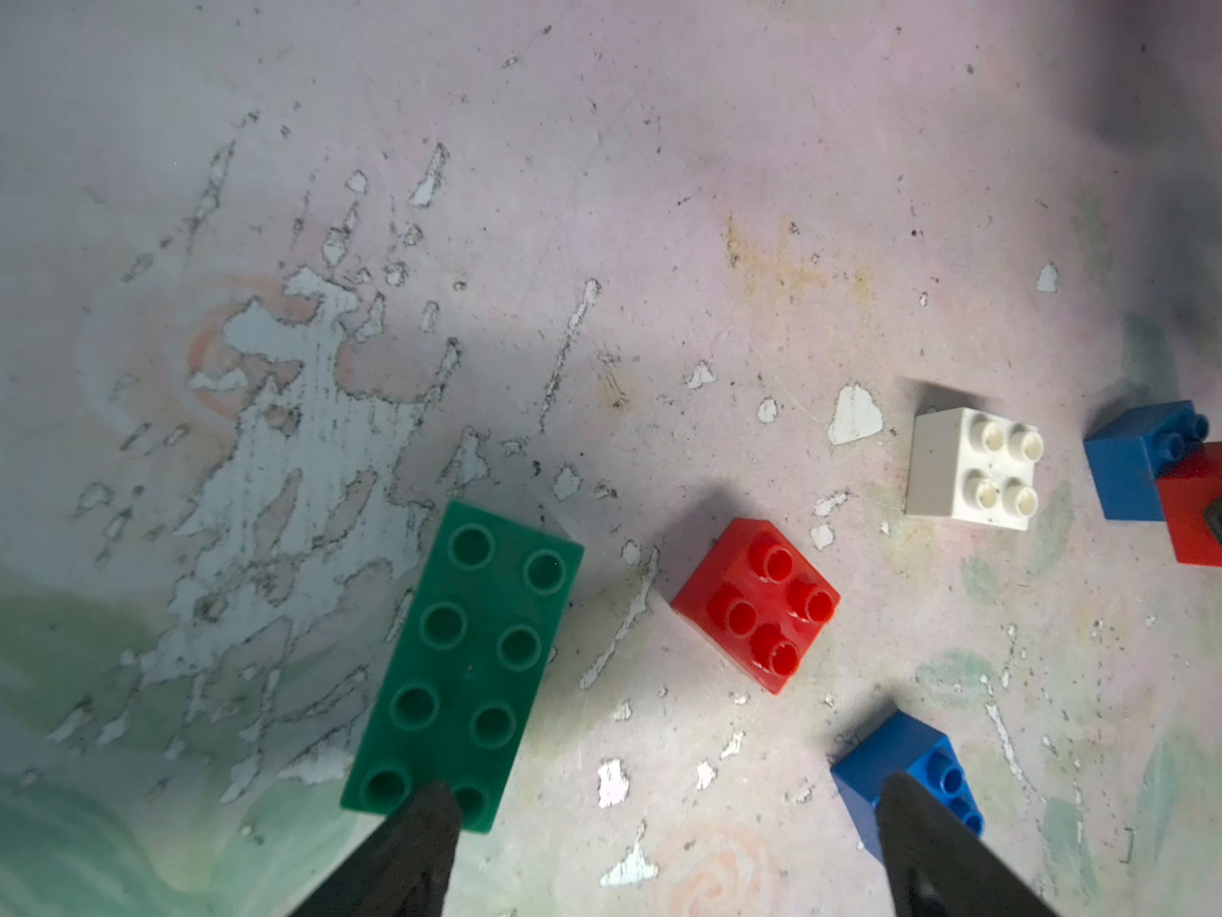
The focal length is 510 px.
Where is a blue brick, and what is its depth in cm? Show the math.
Position in the image: (1152, 434)
Edges: (1142, 406), (1158, 521)
Apparent size = √((1158 − 1142)² + (521 − 406)²) = 116 px
Real size ≈ 4.0 cm
Distance = focal length × real size ÷ apparent size = 510 × 4.0 ÷ 116 = 17.6 cm
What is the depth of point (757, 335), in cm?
15.3
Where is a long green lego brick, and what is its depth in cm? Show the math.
Position in the image: (460, 685)
Edges: (394, 651), (532, 701)
Apparent size = √((532 − 394)² + (701 − 651)²) = 147 px
Real size ≈ 3.1 cm
Distance = focal length × real size ÷ apparent size = 510 × 3.1 ÷ 147 = 10.8 cm
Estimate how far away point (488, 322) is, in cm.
13.0
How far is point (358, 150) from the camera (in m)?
0.120
